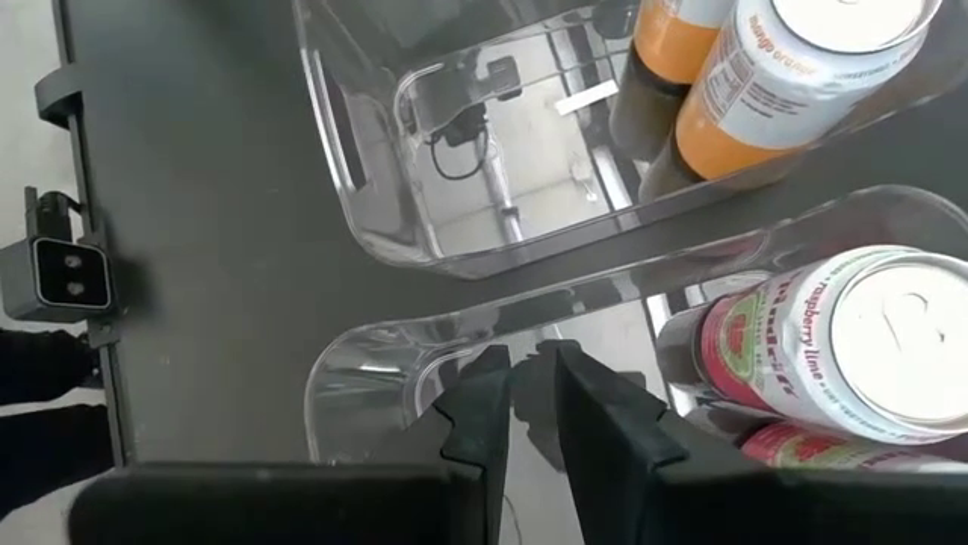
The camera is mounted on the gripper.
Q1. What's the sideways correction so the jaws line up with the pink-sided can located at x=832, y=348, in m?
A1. right: 0.098 m

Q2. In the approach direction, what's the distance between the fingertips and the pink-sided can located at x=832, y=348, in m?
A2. 0.039 m

